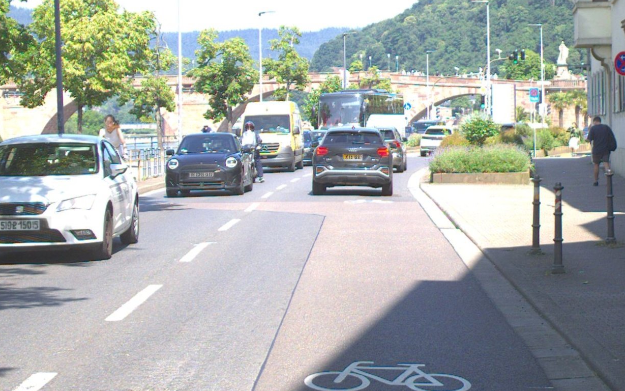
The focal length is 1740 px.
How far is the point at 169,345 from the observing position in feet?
38.9

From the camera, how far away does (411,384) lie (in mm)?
10315

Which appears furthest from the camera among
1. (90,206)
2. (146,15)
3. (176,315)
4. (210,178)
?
(146,15)

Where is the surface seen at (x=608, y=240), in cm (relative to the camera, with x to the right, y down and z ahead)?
(358, 54, 2095)

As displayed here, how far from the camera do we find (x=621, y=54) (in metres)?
50.8

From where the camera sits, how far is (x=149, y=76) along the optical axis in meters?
77.3

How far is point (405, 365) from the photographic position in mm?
10998

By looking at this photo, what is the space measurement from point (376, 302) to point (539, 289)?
1.85 metres

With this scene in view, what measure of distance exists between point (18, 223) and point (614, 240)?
6.99m

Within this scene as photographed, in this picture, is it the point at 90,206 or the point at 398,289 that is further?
the point at 90,206

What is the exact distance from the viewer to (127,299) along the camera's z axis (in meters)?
14.9

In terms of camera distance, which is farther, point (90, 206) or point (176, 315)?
point (90, 206)

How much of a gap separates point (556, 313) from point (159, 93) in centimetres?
6312

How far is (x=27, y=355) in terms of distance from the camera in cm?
1136

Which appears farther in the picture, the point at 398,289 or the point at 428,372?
the point at 398,289

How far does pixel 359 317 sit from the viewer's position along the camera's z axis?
13.7 meters

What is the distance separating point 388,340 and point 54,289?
4807 millimetres

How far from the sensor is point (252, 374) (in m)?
10.6

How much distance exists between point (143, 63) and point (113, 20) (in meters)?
1.89

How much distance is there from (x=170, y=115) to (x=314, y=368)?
215ft

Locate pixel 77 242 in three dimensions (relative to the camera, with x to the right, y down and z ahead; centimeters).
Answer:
(-266, 52, 1986)

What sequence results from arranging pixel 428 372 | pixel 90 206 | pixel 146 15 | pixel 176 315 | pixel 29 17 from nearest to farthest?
pixel 428 372 → pixel 176 315 → pixel 90 206 → pixel 29 17 → pixel 146 15

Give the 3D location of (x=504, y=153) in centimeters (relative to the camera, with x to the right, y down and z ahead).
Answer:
(488, -106, 4406)
